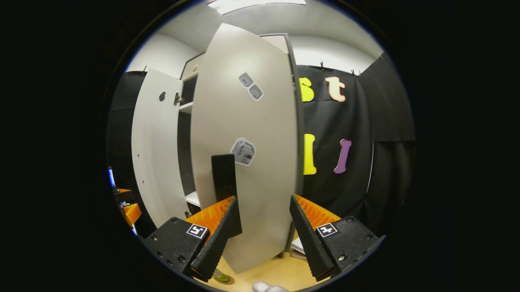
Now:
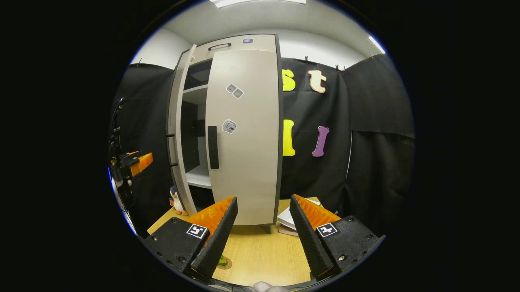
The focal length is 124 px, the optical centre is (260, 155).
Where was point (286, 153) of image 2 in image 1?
[307, 171]
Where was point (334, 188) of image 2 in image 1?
[354, 204]
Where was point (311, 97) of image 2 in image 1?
[331, 108]
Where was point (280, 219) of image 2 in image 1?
[293, 245]
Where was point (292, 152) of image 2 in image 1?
[313, 170]
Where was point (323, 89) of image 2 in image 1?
[343, 97]
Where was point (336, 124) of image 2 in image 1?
[358, 136]
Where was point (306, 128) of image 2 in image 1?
[328, 143]
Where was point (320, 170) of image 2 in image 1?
[341, 187]
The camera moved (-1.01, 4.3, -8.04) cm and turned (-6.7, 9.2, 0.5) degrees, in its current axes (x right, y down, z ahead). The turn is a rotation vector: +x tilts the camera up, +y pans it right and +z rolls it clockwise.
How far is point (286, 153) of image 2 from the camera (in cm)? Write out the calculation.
Match in image 1: (307, 171)
Lens distortion: small
With the camera's turn undone = (307, 171) rotated by (6.7, -9.2, -0.5) degrees = (285, 156)
Disparity in y = 156 − 153 = 3 px, too small to triangulate
Depth by eye ≈ 95.8 cm
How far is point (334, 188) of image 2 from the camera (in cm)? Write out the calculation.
Match in image 1: (354, 204)
Lens distortion: too large to triangulate
Depth by eye ≈ 104.1 cm
